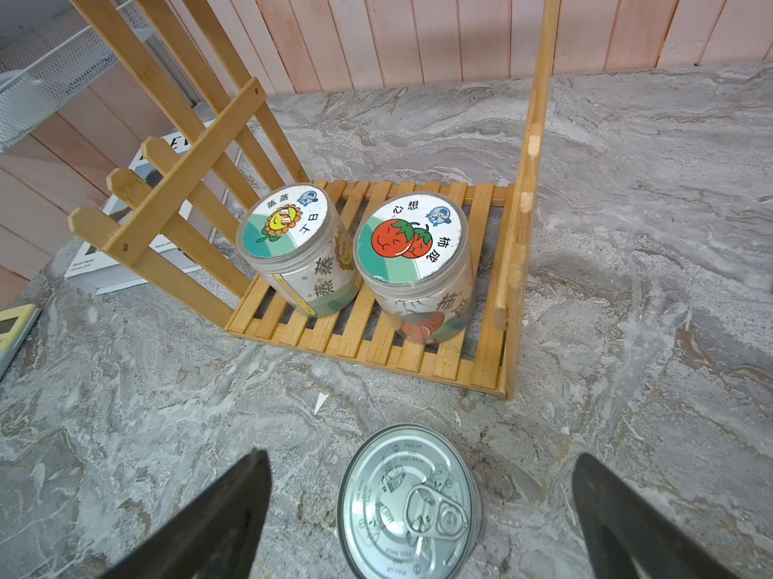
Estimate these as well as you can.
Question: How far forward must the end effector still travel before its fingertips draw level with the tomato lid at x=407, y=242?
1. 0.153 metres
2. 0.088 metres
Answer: 1.

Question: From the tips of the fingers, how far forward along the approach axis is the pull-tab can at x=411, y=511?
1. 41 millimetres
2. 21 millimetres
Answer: 1.

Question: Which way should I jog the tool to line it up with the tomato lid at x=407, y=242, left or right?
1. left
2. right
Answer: 1.

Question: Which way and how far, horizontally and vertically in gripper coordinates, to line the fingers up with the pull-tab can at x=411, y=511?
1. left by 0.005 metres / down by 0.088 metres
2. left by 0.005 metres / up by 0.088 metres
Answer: 1.

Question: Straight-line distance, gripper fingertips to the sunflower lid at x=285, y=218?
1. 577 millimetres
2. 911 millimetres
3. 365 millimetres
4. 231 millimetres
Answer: 4.

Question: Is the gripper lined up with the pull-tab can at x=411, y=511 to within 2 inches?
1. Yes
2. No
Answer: 2.

